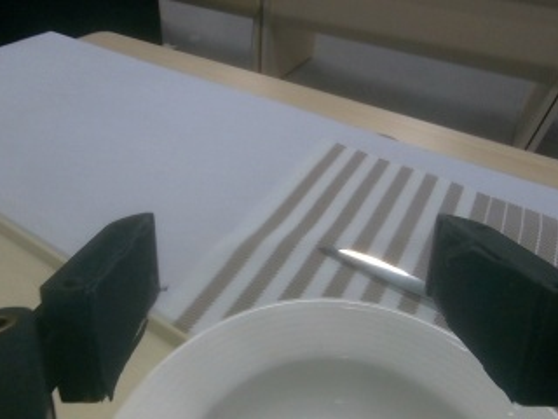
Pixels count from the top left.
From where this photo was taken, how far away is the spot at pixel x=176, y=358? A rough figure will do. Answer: In camera coordinates, the spot at pixel x=176, y=358 has a depth of 18cm.
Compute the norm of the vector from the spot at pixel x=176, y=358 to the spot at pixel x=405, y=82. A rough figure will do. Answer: distance from the spot at pixel x=176, y=358 to the spot at pixel x=405, y=82 is roughly 169cm
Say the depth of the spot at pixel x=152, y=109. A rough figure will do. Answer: Relative to the camera, the spot at pixel x=152, y=109 sits at a depth of 42cm.
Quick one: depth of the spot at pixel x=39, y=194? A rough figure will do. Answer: In this image, the depth of the spot at pixel x=39, y=194 is roughly 31cm.
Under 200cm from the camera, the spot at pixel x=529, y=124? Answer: yep
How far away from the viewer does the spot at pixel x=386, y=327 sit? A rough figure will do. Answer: The spot at pixel x=386, y=327 is at a depth of 20cm.
